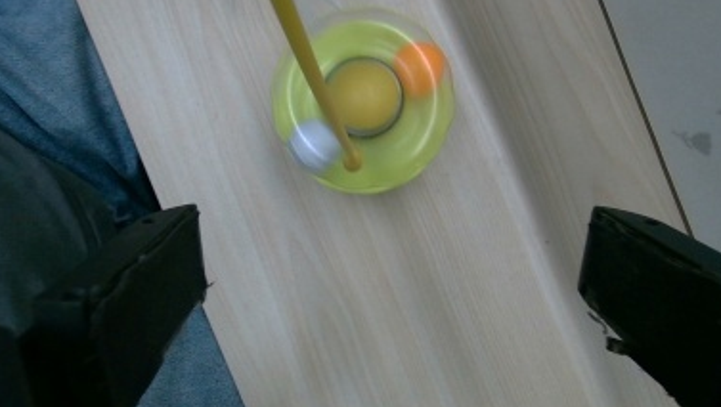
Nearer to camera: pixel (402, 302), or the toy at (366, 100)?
the toy at (366, 100)

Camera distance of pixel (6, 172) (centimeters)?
approx. 22.1 centimeters

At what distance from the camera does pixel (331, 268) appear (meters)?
approx. 0.244 meters

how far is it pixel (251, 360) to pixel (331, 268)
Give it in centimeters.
approx. 7.2 centimeters

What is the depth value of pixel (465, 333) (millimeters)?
approx. 246 millimeters

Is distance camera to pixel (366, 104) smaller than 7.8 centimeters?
no

